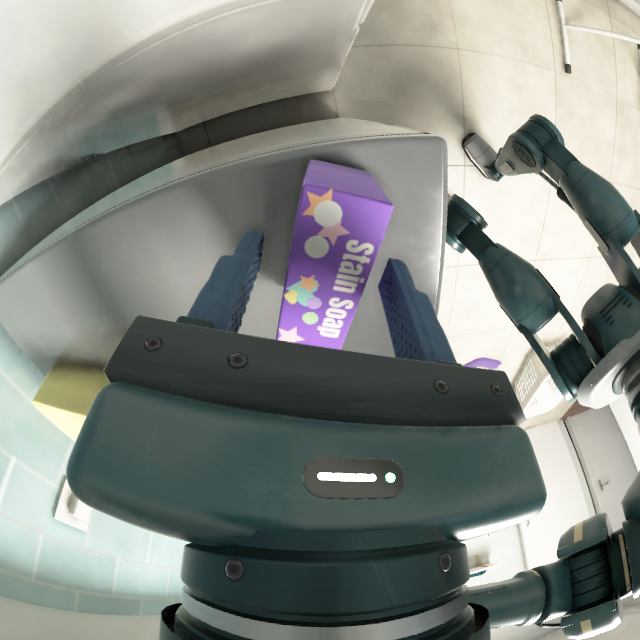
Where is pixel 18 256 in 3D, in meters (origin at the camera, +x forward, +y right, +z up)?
(0.270, -0.508, 0.107)

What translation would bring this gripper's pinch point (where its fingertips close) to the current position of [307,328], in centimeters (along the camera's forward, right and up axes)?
(-1.1, -0.8, -3.7)

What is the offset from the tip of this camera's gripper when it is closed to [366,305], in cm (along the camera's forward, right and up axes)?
(5.6, 3.2, -2.2)

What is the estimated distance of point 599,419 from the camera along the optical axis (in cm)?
217.5

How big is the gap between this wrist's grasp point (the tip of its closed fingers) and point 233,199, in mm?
67

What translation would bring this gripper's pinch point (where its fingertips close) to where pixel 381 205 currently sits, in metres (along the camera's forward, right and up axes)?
(-0.052, 0.020, 0.010)

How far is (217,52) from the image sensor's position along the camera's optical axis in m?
0.150

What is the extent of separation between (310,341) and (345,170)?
0.090m

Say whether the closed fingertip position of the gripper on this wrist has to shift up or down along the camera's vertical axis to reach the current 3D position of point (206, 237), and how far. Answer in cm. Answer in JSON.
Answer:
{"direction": "up", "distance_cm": 2.1}

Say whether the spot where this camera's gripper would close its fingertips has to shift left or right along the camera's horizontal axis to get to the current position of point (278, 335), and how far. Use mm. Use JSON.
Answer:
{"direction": "left", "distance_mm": 23}

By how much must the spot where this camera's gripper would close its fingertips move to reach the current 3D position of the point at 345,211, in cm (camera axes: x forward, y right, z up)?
(-5.0, 0.7, 0.8)

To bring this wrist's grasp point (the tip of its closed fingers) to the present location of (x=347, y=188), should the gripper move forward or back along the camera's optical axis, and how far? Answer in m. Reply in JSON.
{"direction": "back", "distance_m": 0.050}

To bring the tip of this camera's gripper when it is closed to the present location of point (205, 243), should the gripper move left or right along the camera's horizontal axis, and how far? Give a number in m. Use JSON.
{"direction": "left", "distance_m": 0.078}

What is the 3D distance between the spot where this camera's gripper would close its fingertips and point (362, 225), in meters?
0.049

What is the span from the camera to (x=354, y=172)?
130 millimetres

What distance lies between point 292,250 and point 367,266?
32 mm

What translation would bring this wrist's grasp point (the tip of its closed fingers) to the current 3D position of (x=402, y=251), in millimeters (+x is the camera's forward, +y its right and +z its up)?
(26, 51, 12)

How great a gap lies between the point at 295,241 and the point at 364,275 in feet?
0.107

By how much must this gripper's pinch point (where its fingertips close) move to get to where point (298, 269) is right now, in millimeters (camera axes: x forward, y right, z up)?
(-33, -11, -11)

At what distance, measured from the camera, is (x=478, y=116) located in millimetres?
705
